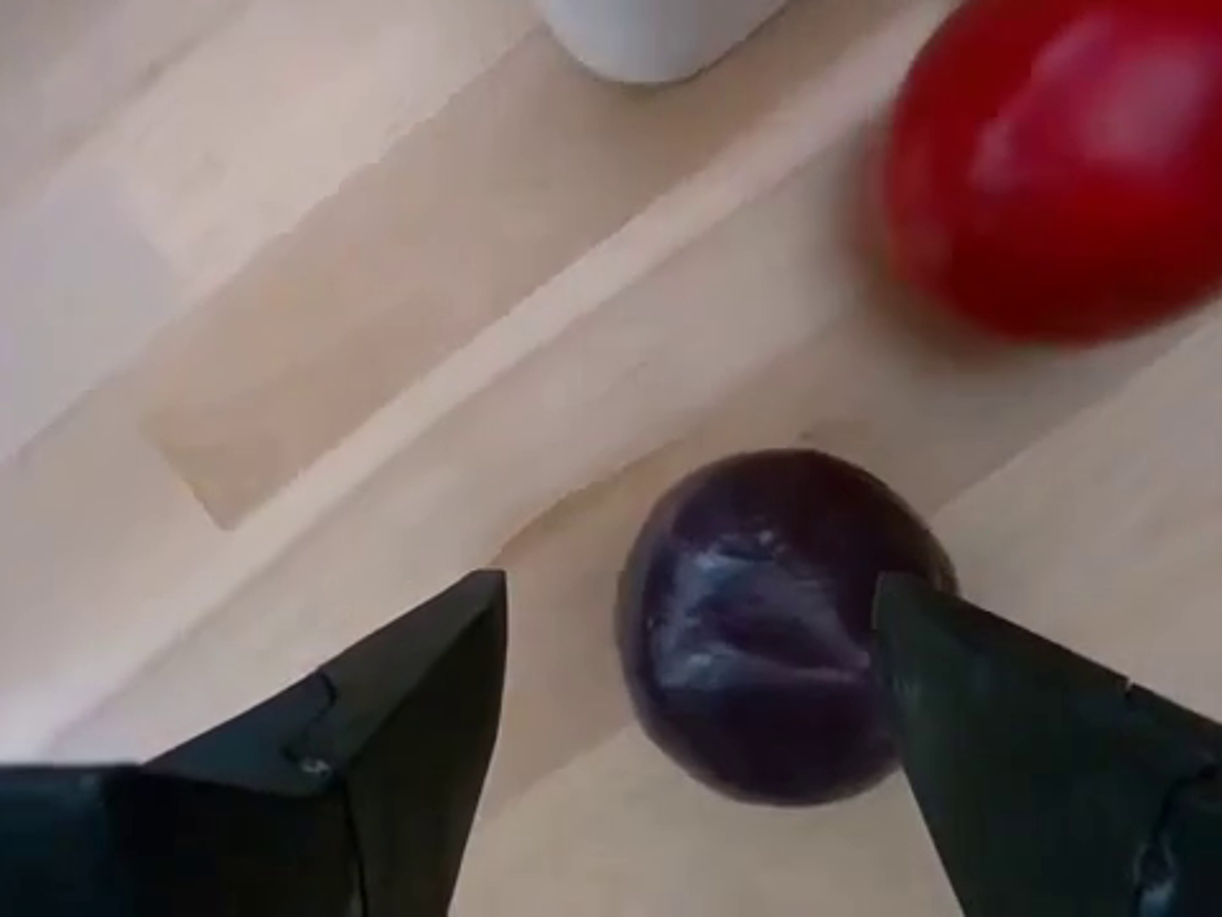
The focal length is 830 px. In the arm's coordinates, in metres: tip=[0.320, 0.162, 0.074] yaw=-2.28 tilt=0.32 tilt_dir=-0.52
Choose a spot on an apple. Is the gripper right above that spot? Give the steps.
Apple: at (1106, 154)
Where the gripper would land: (661, 571)
Gap right in the image ≈ 0.069 m
Gap up in the image ≈ 0.066 m
Image right, in the arm's axes = (cos(yaw), sin(yaw)) = (cos(-2.28), sin(-2.28)) = (-0.651, -0.759)
Image up, in the arm's axes = (-sin(yaw), cos(yaw)) = (0.759, -0.651)
Move = gap right · image right + gap up · image up = 0.069 · (-0.651, -0.759) + 0.066 · (0.759, -0.651) = (0.005, -0.095) m
Target = tip + move = (0.320, 0.162) + (0.005, -0.095) = (0.325, 0.067) m
Distance to move = √(0.005² + (-0.095)²) = 0.095 m
Lined up (within 0.02 m)? 0.095 ≥ 0.02, so no
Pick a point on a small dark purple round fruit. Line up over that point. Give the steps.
Small dark purple round fruit: at (749, 625)
Where the gripper would land: (661, 571)
Gap right in the image ≈ 0.014 m
Gap up in the image ≈ -0.009 m
Image right, in the arm's axes = (cos(yaw), sin(yaw)) = (cos(-2.28), sin(-2.28)) = (-0.651, -0.759)
Image up, in the arm's axes = (-sin(yaw), cos(yaw)) = (0.759, -0.651)
Move = gap right · image right + gap up · image up = 0.014 · (-0.651, -0.759) + (-0.009) · (0.759, -0.651) = (-0.016, -0.005) m
Target = tip + move = (0.320, 0.162) + (-0.016, -0.005) = (0.304, 0.157) m
Distance to move = √((-0.016)² + (-0.005)²) = 0.017 m
Lined up to begin with (within 0.02 m)? 0.017 < 0.02, so yes
